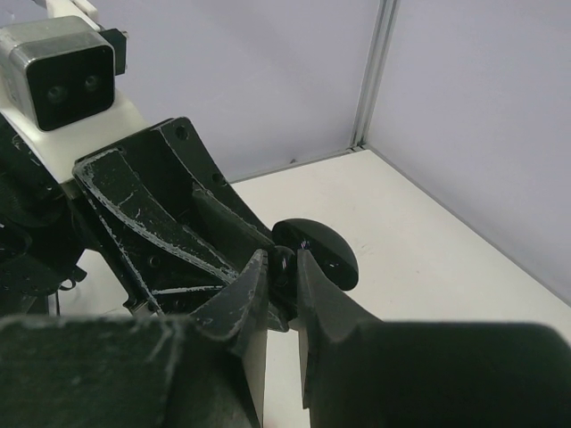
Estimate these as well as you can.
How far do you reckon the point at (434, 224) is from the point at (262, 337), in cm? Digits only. 65.3
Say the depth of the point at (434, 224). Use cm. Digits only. 68.0
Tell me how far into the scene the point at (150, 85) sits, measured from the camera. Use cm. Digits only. 61.0
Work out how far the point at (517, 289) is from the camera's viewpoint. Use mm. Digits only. 570
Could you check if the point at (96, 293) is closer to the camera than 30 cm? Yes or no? no
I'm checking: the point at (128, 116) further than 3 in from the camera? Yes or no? yes
